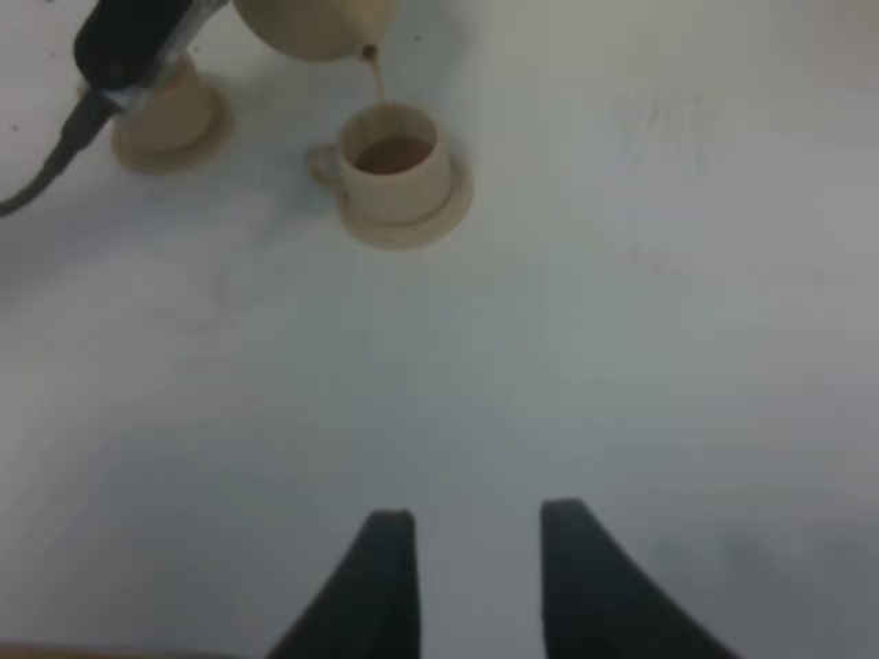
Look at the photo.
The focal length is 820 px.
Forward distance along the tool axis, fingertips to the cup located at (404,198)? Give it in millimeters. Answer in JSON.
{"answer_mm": 263}
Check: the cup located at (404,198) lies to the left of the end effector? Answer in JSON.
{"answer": true}
